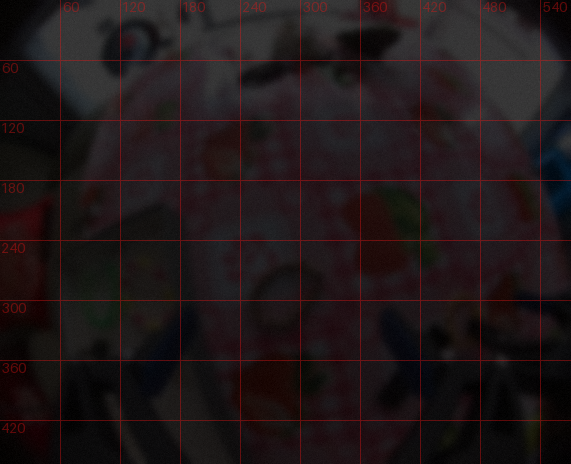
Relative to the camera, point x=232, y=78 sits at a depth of 26.0 centimetres.
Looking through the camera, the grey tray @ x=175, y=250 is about 16.7 centimetres away.
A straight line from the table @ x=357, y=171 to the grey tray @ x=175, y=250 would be 18.0 centimetres long.
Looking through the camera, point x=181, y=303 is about 15.2 centimetres away.
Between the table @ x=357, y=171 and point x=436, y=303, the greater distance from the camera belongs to the table @ x=357, y=171.
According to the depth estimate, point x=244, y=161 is 21.0 centimetres from the camera.
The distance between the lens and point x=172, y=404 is 14.7 centimetres.
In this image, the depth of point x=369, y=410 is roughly 14.0 centimetres.
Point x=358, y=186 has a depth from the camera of 19.2 centimetres.
